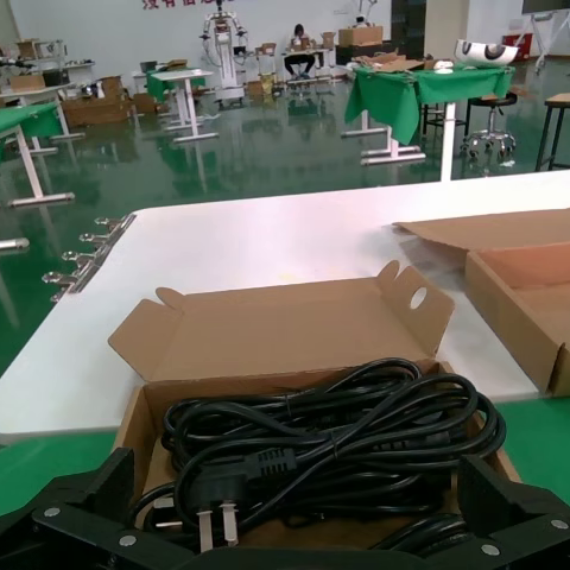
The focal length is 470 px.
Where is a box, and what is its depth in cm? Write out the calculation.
Position in the image: (369, 35)
Edge pixels: (339, 36), (382, 36)
Apparent size = 382 - 339 = 43 px
Real size: about 41.3 cm
Depth = focal length * real size / apparent size = 470 * 41.3 / 43 = 451.4 cm
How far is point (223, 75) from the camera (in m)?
6.502
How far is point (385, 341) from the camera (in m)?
0.419
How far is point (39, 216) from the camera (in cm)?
348.3
